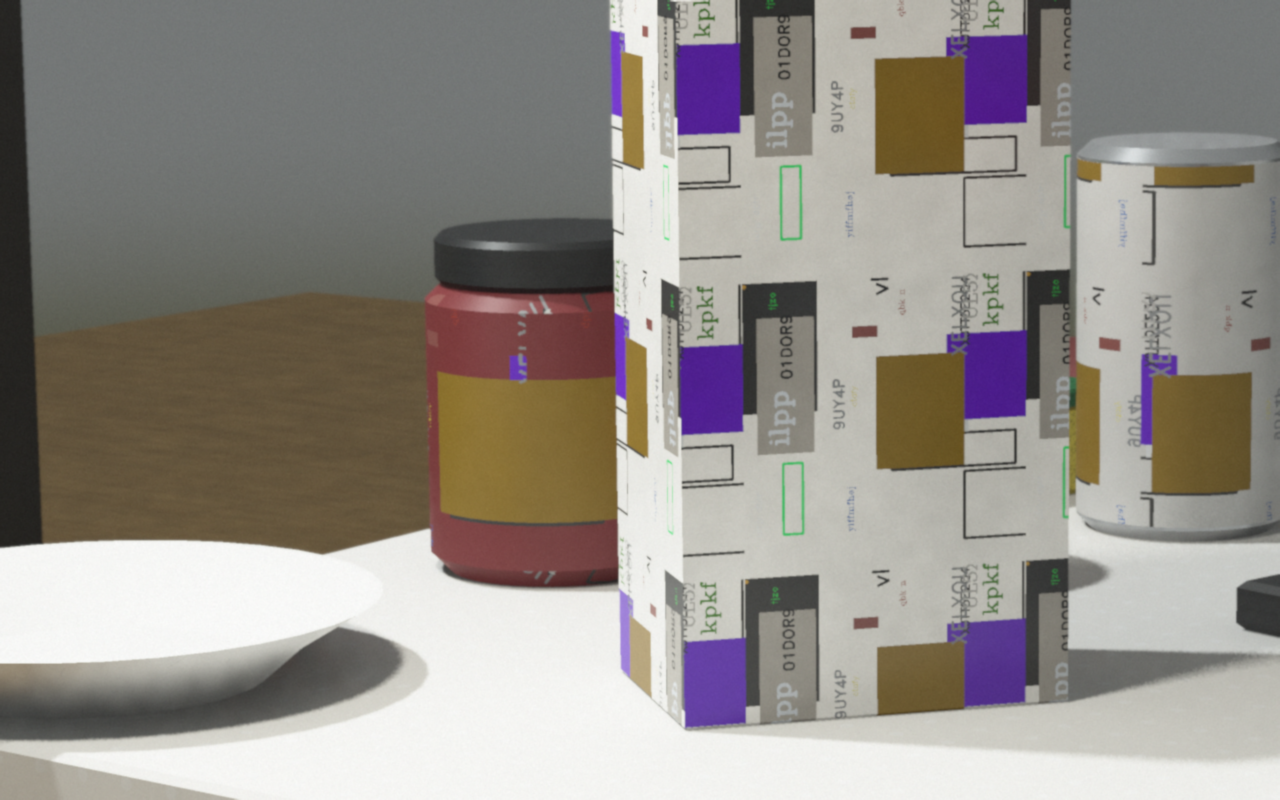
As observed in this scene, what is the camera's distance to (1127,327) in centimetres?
114.8

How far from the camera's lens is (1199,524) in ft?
3.773

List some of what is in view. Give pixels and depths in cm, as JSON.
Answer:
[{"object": "can", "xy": [1178, 335], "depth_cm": 114.1}]

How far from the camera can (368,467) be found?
534.6 centimetres

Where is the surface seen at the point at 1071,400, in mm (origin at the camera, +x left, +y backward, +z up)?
(-143, -1229, 0)

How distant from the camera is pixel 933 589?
3.076 ft

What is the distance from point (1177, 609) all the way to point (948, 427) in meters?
0.157

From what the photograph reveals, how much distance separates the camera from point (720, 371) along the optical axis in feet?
3.003

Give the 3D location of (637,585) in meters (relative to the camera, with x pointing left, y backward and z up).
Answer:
(0.001, -0.968, -0.048)

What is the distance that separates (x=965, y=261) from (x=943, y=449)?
4.8 cm

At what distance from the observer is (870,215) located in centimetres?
91.9

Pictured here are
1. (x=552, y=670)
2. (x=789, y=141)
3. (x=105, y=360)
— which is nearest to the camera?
(x=789, y=141)

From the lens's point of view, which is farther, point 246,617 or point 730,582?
point 246,617

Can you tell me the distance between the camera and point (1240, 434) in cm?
114.9

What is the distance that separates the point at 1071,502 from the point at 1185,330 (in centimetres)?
10.2

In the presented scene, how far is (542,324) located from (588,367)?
19 mm

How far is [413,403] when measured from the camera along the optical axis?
591.7cm

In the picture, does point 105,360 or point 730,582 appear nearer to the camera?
point 730,582
